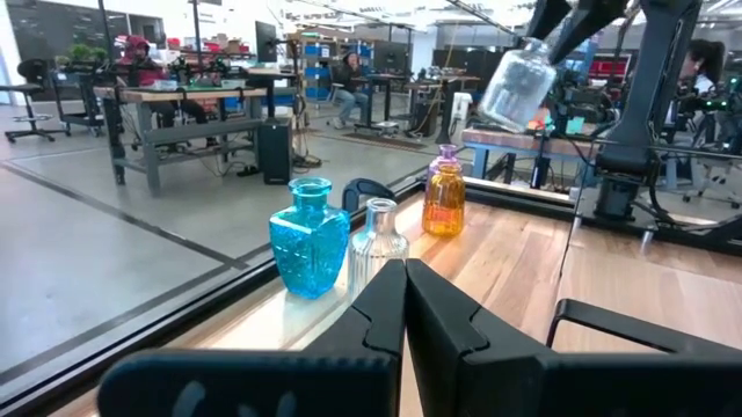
[INFO] object width the yellow vase: 6.0 centimeters.
[INFO] the yellow vase length estimate: 11.5 centimeters.
